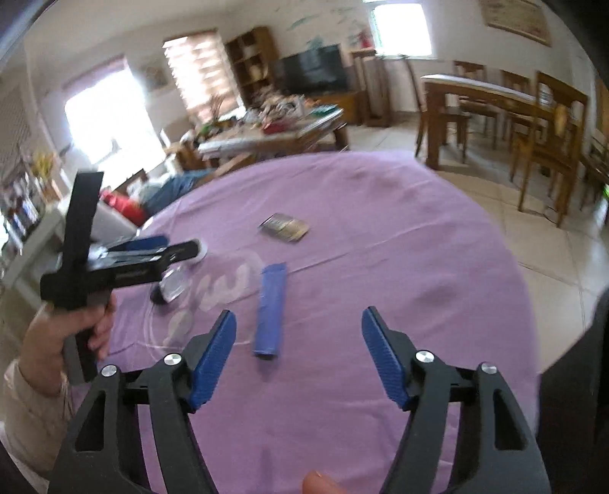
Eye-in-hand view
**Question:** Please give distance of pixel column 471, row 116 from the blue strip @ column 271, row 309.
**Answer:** A straight line from pixel column 471, row 116 to the blue strip @ column 271, row 309 would be 322.8 centimeters long.

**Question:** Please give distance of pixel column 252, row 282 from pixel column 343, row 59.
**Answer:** A straight line from pixel column 252, row 282 to pixel column 343, row 59 would be 331.9 centimeters long.

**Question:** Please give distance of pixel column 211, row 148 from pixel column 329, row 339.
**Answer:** A straight line from pixel column 211, row 148 to pixel column 329, row 339 would be 240.7 centimeters long.

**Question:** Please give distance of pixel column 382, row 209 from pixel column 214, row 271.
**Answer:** A straight line from pixel column 382, row 209 to pixel column 214, row 271 would be 19.8 centimeters long.

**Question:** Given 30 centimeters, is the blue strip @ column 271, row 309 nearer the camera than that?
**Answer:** Yes

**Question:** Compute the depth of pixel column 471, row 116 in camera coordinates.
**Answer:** The distance between the lens and pixel column 471, row 116 is 190.1 centimeters.

